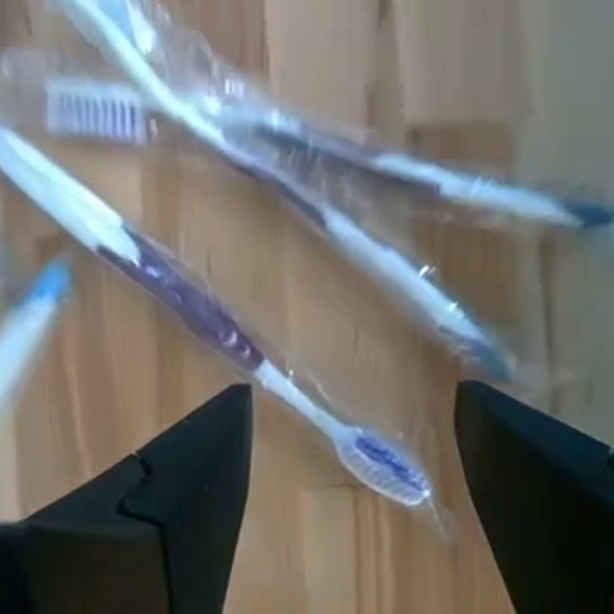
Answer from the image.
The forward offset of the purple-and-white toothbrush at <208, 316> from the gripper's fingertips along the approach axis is 6.7 centimeters.
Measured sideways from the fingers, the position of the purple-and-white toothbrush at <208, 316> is 4.3 centimeters to the left.
